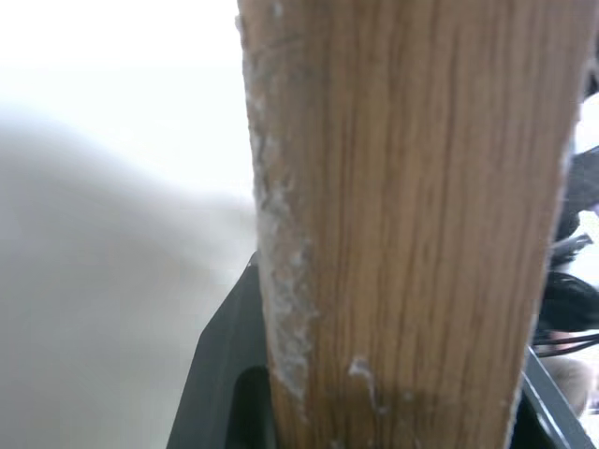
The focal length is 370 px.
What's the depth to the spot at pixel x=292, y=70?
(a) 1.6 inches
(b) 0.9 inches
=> (a) 1.6 inches
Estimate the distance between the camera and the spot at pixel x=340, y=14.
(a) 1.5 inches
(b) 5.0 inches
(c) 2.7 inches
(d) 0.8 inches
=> (a) 1.5 inches
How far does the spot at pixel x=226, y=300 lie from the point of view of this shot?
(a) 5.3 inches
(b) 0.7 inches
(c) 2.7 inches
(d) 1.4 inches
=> (c) 2.7 inches
